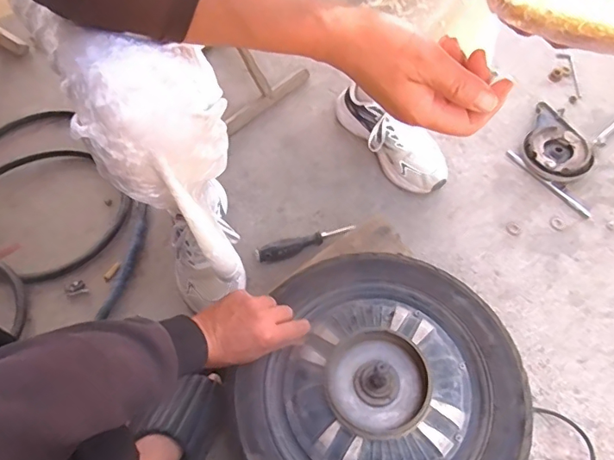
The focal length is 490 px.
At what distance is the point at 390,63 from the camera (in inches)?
12.75

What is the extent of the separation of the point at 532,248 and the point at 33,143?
915mm

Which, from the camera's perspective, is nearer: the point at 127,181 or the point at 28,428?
the point at 28,428

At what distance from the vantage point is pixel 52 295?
786 millimetres

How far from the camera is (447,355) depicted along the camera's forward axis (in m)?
0.580

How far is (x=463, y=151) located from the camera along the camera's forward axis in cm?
89.8

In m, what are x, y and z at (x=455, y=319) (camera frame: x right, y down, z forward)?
(0.186, 0.111, 0.606)

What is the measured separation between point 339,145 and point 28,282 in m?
0.585

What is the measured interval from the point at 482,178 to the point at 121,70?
68.5 cm

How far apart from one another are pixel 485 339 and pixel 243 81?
70.9 cm

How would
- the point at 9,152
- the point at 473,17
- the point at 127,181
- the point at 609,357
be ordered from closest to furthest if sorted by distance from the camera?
1. the point at 127,181
2. the point at 473,17
3. the point at 609,357
4. the point at 9,152

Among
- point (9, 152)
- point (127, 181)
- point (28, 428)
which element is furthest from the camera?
point (9, 152)

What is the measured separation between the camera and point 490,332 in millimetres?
588

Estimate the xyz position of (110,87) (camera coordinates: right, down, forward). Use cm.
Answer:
(-14.5, -10.6, 35.9)

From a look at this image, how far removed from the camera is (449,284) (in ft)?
2.060

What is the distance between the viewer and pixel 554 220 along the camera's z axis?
0.831 metres

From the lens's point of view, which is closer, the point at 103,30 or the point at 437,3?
the point at 103,30

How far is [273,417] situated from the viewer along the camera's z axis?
1.873 feet

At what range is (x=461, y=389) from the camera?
0.565 m

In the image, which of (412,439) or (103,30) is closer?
(103,30)

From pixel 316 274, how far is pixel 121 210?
1.323ft

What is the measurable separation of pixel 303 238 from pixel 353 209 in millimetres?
105

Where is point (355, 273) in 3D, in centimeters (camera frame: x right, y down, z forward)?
(6.5, 5.8, 64.8)
